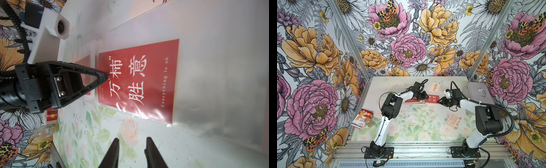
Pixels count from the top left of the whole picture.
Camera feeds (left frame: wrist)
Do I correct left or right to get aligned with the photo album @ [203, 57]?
My answer: right.
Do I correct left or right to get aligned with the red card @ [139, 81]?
My answer: right.
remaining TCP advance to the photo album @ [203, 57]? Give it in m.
Approx. 0.042 m.
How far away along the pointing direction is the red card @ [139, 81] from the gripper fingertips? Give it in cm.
7.6 cm forward.
